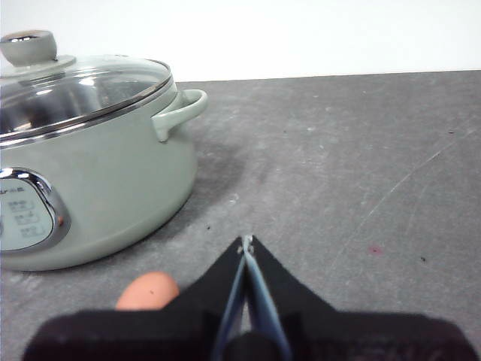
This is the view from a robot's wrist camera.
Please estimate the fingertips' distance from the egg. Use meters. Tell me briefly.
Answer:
The egg is 0.136 m away.
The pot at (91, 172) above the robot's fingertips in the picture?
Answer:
Yes.
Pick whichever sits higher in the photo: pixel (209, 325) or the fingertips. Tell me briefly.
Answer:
The fingertips are higher in the photo.
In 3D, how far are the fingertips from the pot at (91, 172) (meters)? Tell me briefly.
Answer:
Approximately 0.183 m.
